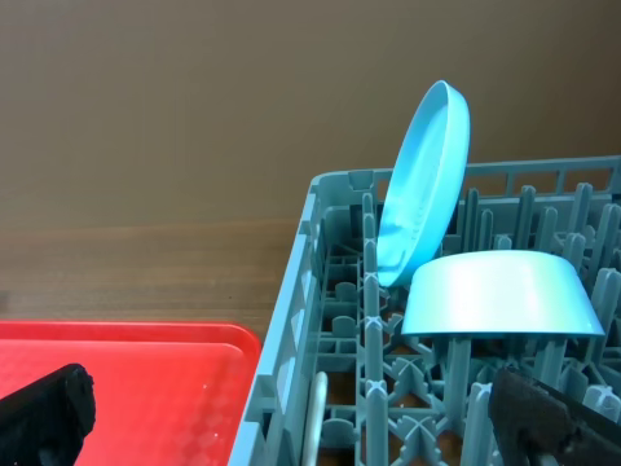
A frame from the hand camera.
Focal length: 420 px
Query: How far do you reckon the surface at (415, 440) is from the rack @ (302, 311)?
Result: They're about 107 mm apart.
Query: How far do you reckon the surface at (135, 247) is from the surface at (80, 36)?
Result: They're about 299 mm apart.
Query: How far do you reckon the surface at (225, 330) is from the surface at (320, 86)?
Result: They're about 345 mm apart.
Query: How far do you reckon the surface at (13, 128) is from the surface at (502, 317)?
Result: They're about 711 mm apart.
